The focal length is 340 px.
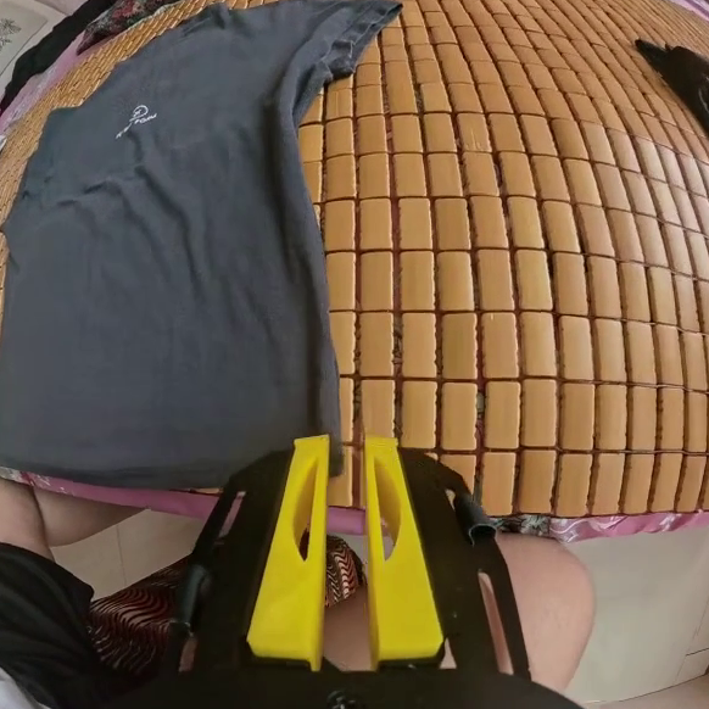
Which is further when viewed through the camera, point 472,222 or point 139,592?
point 139,592

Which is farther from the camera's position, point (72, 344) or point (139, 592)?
point (139, 592)

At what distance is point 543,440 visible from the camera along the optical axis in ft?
0.584

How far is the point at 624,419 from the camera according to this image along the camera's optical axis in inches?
6.66

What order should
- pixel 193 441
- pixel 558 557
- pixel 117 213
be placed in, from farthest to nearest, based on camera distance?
1. pixel 117 213
2. pixel 193 441
3. pixel 558 557

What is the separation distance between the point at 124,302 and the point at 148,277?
0.097ft

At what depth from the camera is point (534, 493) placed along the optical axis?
17.5 centimetres

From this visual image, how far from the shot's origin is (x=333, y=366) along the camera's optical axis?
0.676 ft

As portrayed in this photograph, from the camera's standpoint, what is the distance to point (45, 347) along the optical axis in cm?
25.9

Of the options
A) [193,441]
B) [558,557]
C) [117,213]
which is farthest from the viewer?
[117,213]

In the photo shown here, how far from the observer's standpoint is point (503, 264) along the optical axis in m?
0.201

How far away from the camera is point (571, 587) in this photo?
146mm

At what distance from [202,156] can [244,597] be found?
32.3cm

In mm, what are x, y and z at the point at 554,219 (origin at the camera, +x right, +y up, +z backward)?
(129, 94, -199)

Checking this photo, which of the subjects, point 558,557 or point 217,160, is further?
point 217,160

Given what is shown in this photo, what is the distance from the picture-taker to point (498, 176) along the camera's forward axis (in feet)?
0.708

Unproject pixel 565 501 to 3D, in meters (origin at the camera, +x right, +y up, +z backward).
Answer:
(0.129, -0.081, -0.169)

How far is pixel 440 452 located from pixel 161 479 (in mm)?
205

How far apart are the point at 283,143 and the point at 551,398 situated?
24.3cm

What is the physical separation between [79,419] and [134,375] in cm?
8.1

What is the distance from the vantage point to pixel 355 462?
0.200 meters

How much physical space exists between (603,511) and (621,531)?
0.182 ft

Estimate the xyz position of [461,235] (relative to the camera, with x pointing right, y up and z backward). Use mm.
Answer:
(66, 77, -210)
